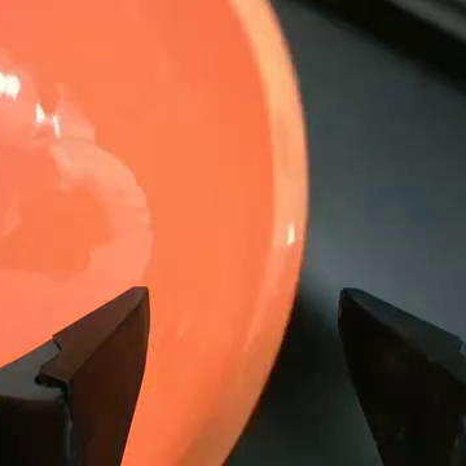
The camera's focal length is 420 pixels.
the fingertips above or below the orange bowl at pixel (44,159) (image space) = below
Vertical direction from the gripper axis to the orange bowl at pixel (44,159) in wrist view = up
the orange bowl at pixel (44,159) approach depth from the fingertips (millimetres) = 81
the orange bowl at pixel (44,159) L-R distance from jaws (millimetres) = 75 to the left
